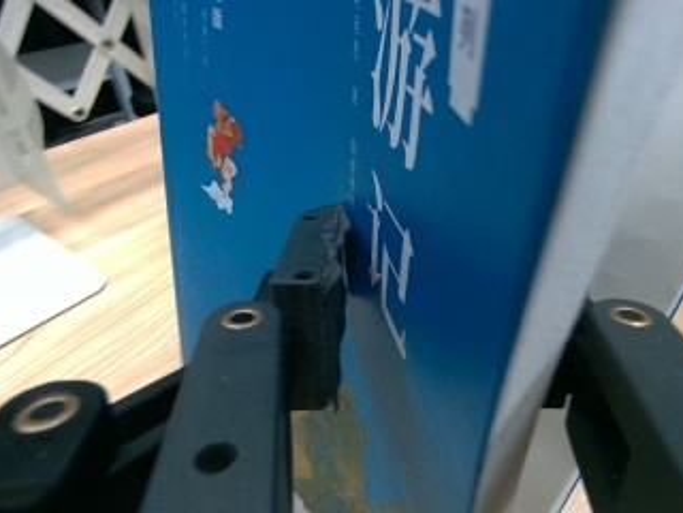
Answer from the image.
book (x, y):
(430, 161)
